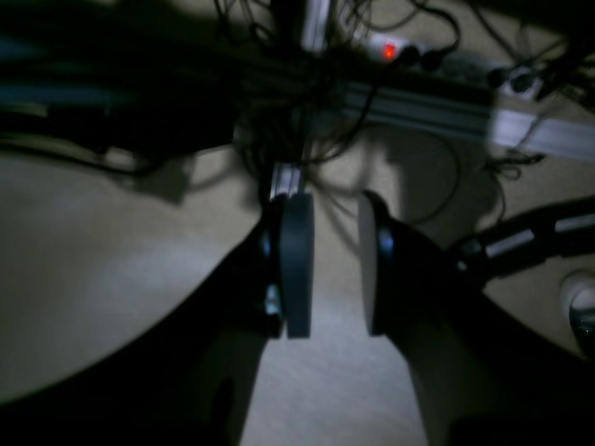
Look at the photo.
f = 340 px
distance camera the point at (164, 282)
30.9 cm
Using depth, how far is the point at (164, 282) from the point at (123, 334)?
7.9 cm
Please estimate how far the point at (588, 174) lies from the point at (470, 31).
13.1 cm
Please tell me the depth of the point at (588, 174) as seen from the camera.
22.0 cm
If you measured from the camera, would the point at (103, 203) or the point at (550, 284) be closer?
the point at (550, 284)
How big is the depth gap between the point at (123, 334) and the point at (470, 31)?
12.7 cm
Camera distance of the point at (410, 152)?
24.5 cm
